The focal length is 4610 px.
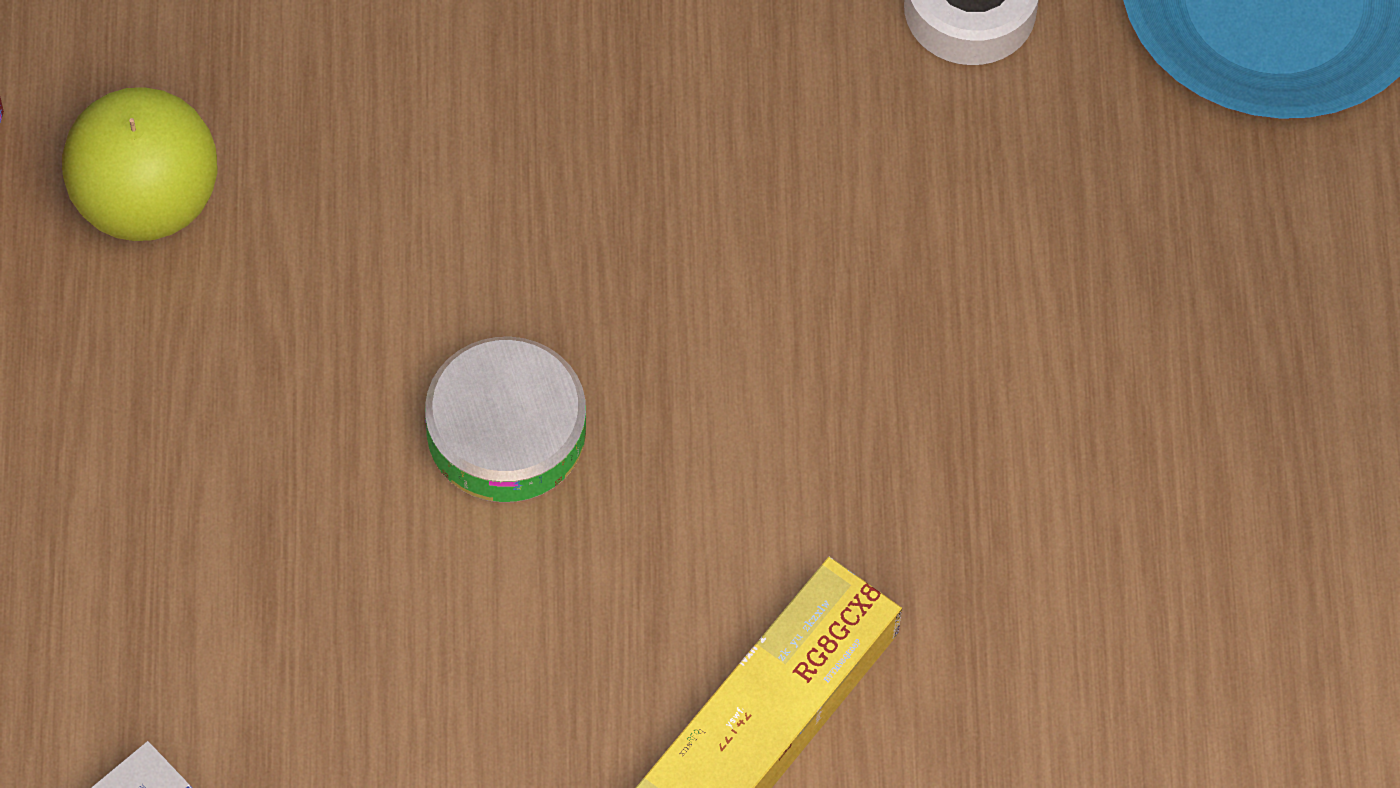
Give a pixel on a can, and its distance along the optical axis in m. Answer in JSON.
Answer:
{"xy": [505, 419], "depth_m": 2.429}

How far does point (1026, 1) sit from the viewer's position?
8.358ft

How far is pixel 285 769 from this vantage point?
93.64 inches

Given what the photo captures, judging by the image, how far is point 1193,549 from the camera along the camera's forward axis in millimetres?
2444

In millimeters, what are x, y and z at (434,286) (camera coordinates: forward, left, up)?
(2502, 144, 58)

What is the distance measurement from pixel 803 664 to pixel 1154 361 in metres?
0.276

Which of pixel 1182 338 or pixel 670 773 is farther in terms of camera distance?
pixel 1182 338

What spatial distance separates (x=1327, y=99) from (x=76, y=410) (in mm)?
706

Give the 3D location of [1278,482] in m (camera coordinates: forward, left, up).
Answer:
(2.462, -0.309, -0.047)

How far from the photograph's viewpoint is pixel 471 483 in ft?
7.970

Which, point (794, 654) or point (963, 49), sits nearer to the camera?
point (794, 654)

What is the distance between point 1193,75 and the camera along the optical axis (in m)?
2.549

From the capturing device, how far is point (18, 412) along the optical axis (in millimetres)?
2464

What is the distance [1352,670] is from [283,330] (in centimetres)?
59.9

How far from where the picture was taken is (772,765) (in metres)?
2.347

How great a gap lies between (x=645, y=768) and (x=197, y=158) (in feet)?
1.338

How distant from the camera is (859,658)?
237.3 centimetres
